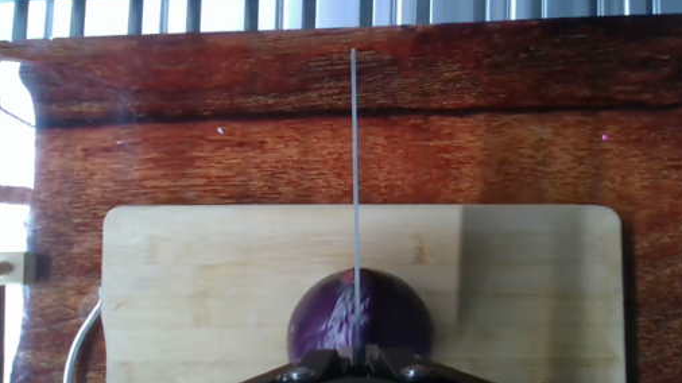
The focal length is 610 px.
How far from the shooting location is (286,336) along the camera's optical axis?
0.392 metres

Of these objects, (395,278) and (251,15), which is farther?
(251,15)

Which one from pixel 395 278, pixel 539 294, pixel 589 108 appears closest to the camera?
pixel 395 278

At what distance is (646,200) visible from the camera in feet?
1.338

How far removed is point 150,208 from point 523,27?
281 mm

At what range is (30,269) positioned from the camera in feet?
1.359

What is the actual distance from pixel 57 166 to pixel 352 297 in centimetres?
23.2

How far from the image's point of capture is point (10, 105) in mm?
429

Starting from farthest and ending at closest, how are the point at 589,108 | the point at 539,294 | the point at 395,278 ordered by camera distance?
the point at 589,108 → the point at 539,294 → the point at 395,278

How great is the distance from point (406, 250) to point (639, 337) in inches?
6.63

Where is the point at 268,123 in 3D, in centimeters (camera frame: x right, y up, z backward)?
(-5.0, 4.7, -42.2)

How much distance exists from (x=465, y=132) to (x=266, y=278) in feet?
0.546

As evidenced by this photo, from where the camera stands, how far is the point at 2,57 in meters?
0.432

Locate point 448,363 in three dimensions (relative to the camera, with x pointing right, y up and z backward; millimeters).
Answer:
(69, -110, -388)

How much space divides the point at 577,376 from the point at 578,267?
69mm

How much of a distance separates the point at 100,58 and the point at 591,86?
339mm

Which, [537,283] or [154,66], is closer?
[537,283]

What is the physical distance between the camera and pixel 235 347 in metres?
0.393

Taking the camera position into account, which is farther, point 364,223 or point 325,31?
point 325,31

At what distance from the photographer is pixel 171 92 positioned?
1.396 feet

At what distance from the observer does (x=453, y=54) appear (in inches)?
16.57

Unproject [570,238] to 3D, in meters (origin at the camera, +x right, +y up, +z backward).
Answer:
(0.150, -0.030, -0.391)

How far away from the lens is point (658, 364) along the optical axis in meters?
0.399
